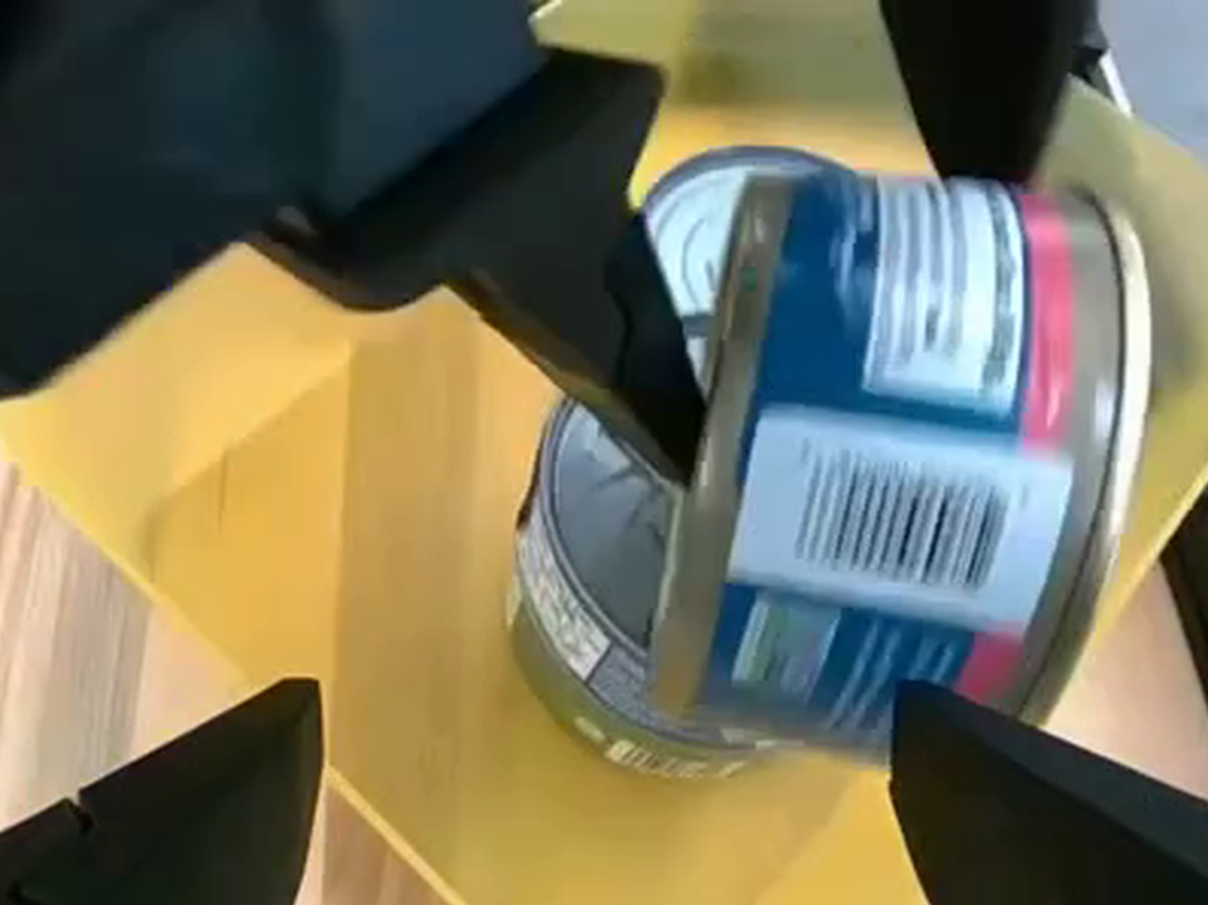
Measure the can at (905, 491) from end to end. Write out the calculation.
Actual size ≈ 7.1 cm
Edge pixels: (857, 753), (963, 180)
Size in the image = √((963 - 857)² + (753 - 180)²) = 583 px
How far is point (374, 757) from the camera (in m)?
0.226
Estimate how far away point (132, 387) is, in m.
0.212
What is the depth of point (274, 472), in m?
0.253
